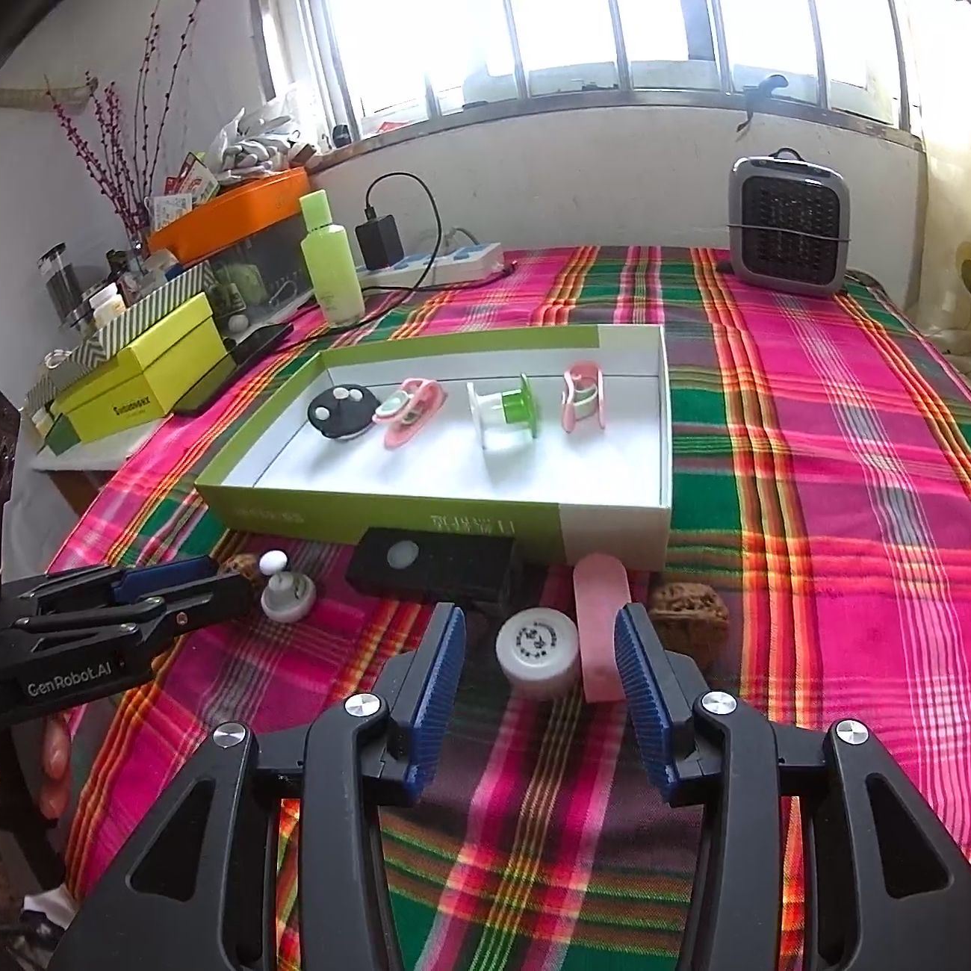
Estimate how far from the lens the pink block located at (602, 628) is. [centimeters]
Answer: Approximately 13.5 cm.
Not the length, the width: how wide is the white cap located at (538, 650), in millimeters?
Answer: Approximately 26 mm.
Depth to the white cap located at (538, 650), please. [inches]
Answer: Approximately 5.4 in.
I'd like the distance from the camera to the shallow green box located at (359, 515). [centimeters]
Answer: Approximately 18.0 cm.
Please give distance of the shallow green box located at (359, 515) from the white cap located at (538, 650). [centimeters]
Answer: Approximately 9.4 cm.
